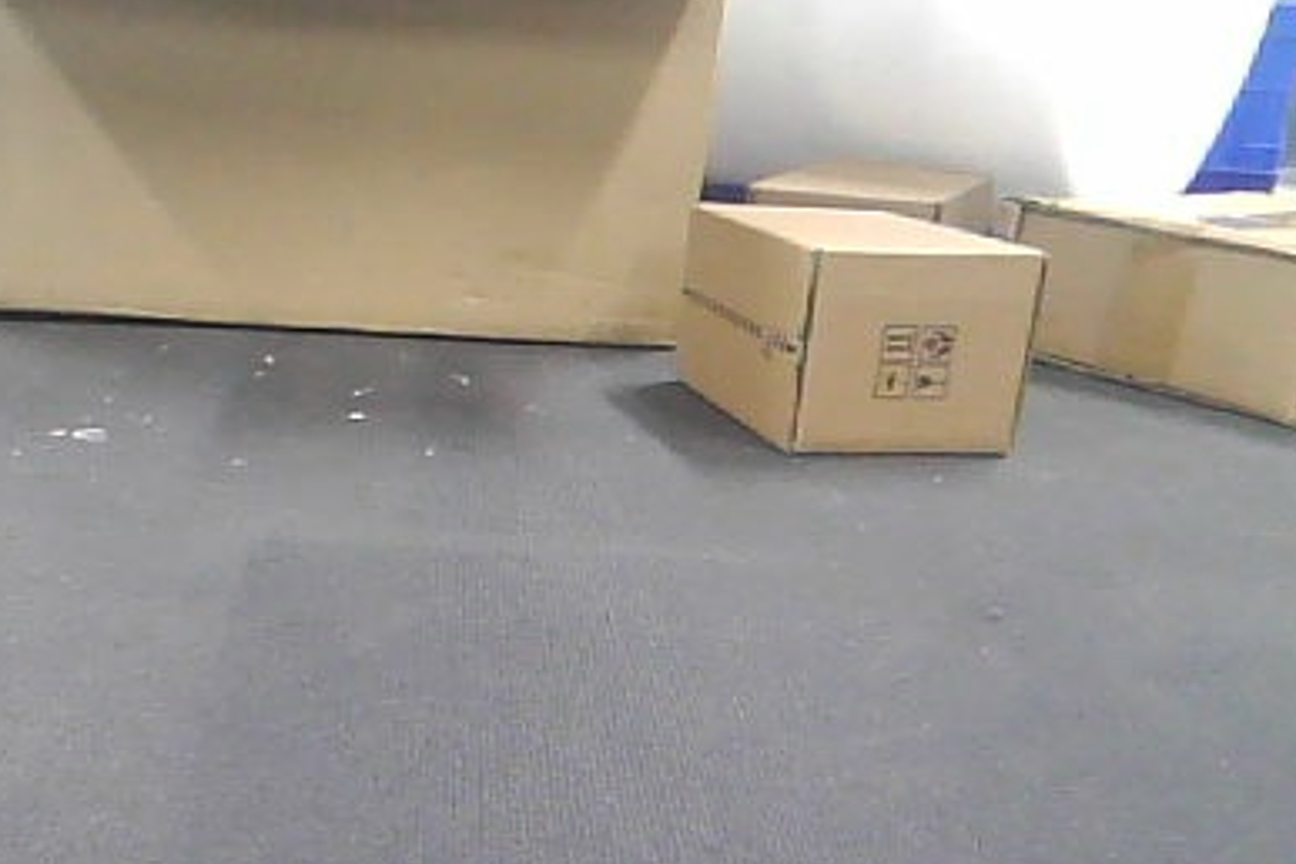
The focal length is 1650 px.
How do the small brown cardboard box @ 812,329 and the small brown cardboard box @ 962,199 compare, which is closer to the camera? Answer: The small brown cardboard box @ 812,329
